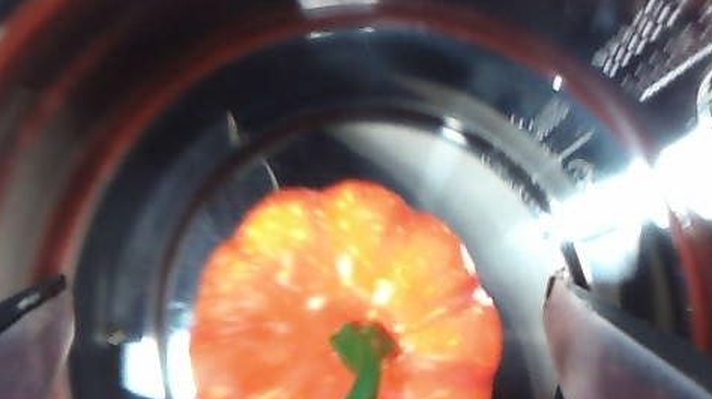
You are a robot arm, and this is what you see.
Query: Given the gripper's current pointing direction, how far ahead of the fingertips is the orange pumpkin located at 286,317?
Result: 7 mm
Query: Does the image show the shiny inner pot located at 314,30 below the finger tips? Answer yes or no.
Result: No
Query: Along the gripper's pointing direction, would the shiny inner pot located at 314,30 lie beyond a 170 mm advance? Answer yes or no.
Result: No
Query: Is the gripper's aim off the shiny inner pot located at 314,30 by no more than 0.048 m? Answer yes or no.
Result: Yes
